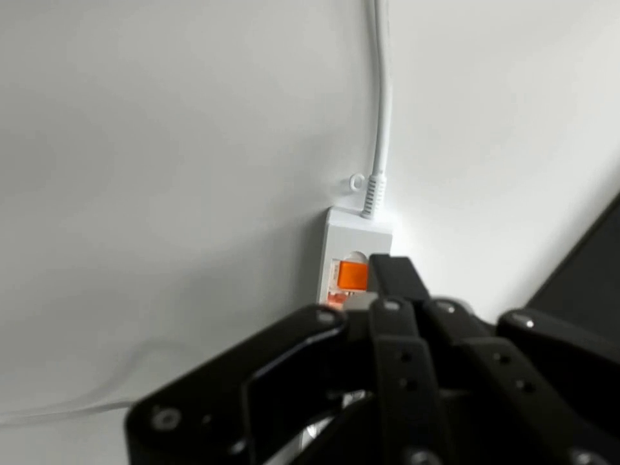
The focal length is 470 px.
Prompt: Compare the depth of the surface at column 229, row 148 and the surface at column 3, row 295; which is closer to the camera?
Response: The surface at column 229, row 148.

Prompt: From the camera, how far is the surface at column 243, row 201?
Response: 372 mm.

Prompt: Which is farther from the spot the photo was taken from, the surface at column 93, row 208 or the surface at column 221, row 389?
Response: The surface at column 93, row 208.

